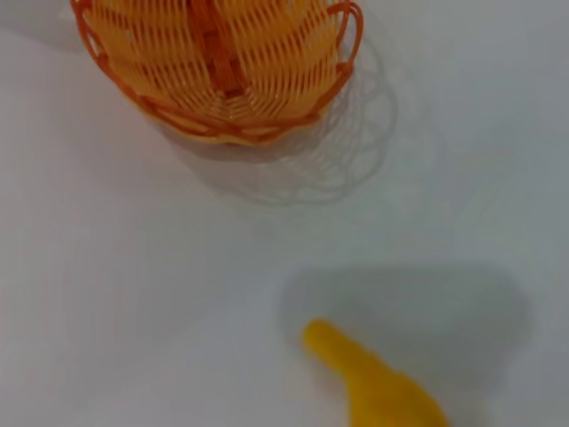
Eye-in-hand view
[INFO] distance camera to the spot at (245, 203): 10in
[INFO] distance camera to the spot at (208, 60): 11in
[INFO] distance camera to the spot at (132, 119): 10in
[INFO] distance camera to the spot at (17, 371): 8in
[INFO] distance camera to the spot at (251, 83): 11in
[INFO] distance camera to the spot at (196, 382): 8in
